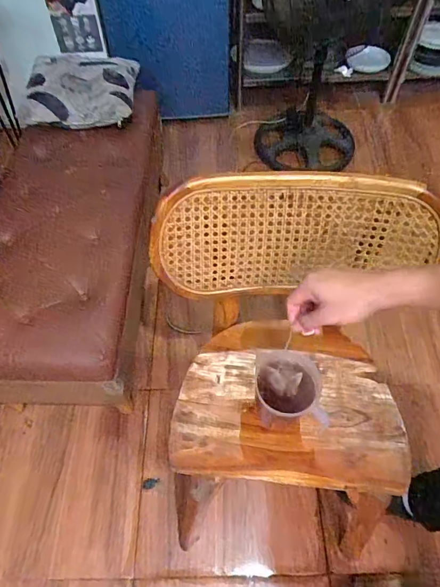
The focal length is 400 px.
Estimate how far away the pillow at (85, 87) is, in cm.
135.7
